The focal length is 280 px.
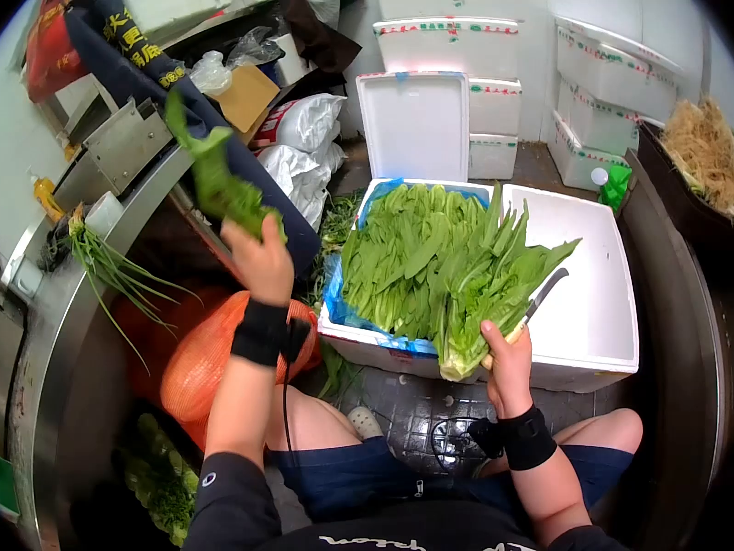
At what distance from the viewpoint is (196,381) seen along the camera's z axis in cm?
50.3

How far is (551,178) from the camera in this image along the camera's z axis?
4.140 feet

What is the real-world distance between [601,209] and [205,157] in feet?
3.644

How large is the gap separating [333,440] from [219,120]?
2.307 ft

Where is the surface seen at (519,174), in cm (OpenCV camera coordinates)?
(84.2, -55.0, 131.6)

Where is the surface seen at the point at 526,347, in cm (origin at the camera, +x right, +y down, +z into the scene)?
(22.5, 10.1, 34.2)

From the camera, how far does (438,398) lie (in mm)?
824

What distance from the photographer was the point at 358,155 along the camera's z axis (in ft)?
5.263

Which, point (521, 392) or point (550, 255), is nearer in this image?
point (521, 392)

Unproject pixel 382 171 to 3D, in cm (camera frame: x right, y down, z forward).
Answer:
(7.3, -48.7, 126.5)

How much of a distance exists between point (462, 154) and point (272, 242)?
1057 mm

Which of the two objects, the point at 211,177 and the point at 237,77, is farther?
the point at 237,77

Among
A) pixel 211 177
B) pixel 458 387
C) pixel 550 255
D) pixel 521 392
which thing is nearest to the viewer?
pixel 211 177

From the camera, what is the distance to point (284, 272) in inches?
13.39

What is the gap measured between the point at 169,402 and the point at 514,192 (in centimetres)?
114.4

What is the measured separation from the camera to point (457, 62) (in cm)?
82.1

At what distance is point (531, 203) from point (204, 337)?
1.074 meters

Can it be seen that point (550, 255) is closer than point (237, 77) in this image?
Yes

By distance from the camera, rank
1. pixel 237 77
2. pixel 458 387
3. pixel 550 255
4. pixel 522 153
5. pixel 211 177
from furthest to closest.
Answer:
pixel 522 153, pixel 458 387, pixel 237 77, pixel 550 255, pixel 211 177

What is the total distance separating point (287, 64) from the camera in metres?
0.937

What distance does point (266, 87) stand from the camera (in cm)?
68.3

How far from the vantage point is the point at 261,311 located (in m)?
0.343

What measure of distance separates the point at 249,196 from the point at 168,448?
34.06 inches
